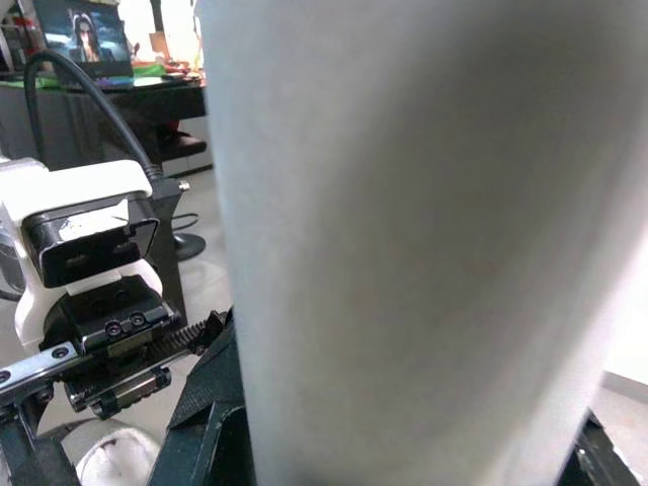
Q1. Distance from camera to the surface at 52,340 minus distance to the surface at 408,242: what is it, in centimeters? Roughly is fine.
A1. About 13 cm

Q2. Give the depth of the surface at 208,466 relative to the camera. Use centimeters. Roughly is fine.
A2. About 6 cm

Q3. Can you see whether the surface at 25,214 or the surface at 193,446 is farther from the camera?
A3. The surface at 25,214

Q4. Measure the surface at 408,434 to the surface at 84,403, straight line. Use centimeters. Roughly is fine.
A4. About 17 cm

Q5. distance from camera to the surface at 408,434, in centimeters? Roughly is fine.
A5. About 6 cm

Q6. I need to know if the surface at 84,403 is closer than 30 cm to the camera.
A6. Yes

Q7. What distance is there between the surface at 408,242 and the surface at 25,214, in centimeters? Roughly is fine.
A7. About 15 cm

